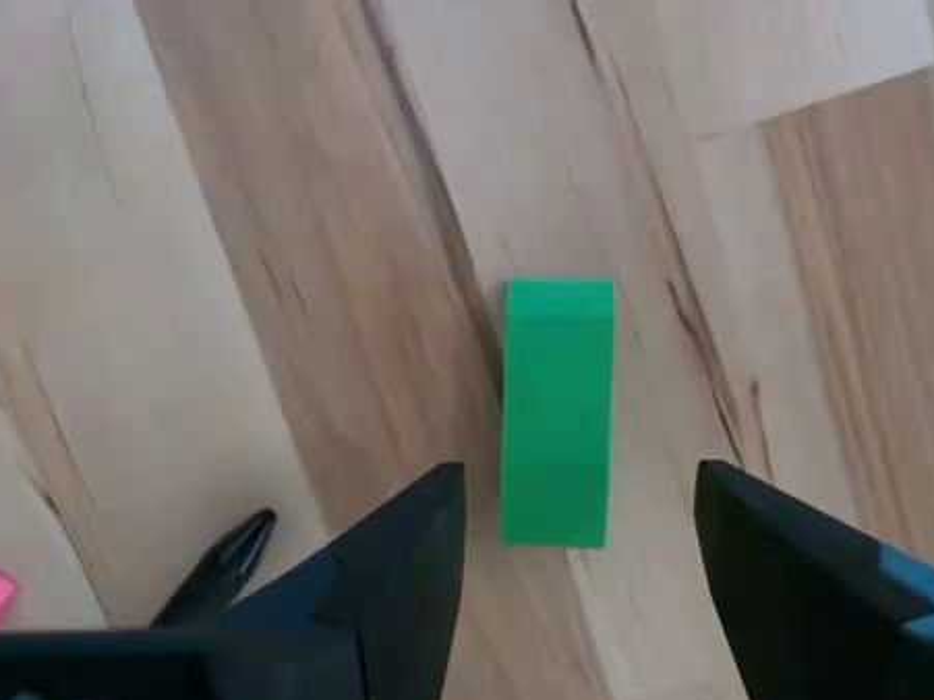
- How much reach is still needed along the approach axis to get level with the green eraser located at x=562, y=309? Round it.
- Approximately 0.02 m
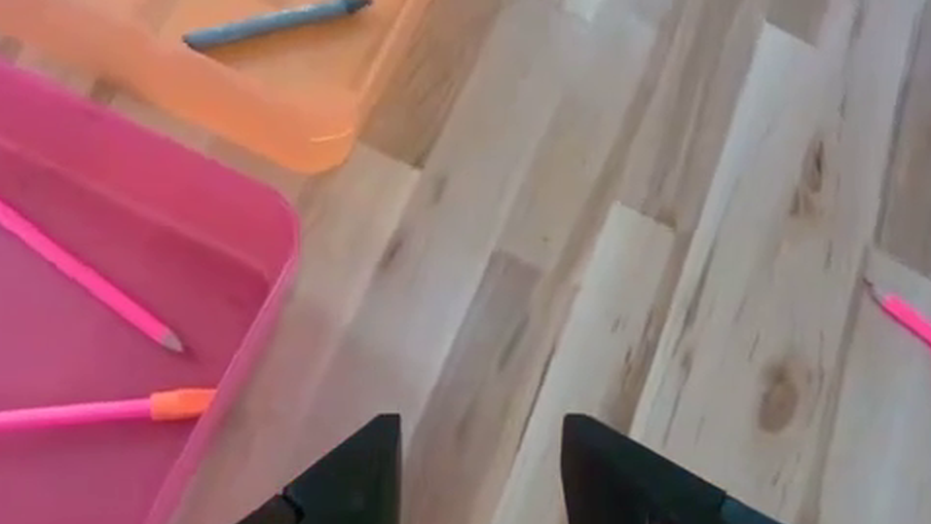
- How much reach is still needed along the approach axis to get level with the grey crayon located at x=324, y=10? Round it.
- Approximately 0.23 m
